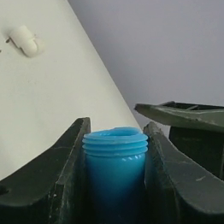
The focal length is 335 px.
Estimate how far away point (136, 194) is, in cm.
10.9
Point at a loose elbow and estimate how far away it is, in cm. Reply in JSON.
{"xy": [26, 41], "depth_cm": 60.8}
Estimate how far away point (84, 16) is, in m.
0.970
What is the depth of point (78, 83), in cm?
72.8
